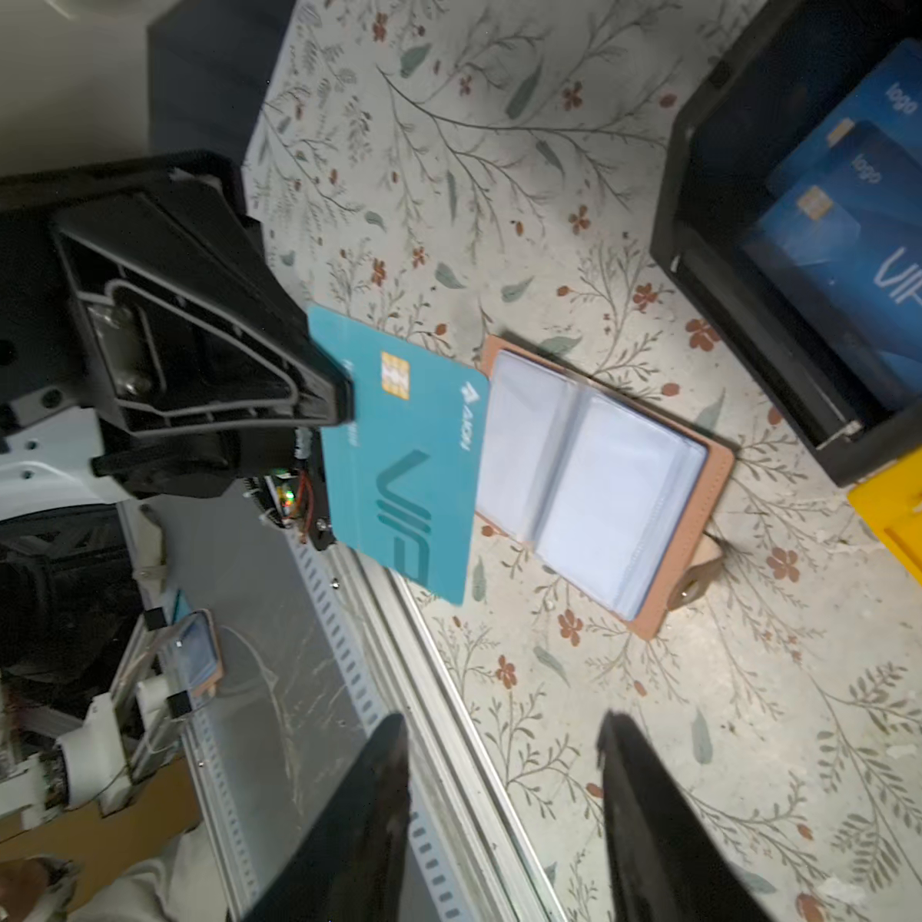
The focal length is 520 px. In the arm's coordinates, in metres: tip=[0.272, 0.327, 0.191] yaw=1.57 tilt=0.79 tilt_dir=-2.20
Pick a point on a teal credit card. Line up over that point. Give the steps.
Teal credit card: at (405, 452)
Where the gripper would land: (753, 555)
Offset right in the picture ~ -0.055 m
Offset up in the picture ~ 0.048 m
Picture right, in the arm's axes = (cos(yaw), sin(yaw)) = (cos(1.57), sin(1.57)) = (0.001, 1.000)
Picture up, in the arm's axes = (-sin(yaw), cos(yaw)) = (-1.000, 0.001)
Move = offset right * picture right + offset up * picture up = -0.055 * (0.001, 1.000) + 0.048 * (-1.000, 0.001) = (-0.048, -0.055) m
New position = tip + move = (0.272, 0.327) + (-0.048, -0.055) = (0.224, 0.272) m
Distance to move = sqrt((-0.048)**2 + (-0.055)**2) = 0.073 m
Lined up before moving (within 0.02 m)? 0.073 >= 0.02, so no
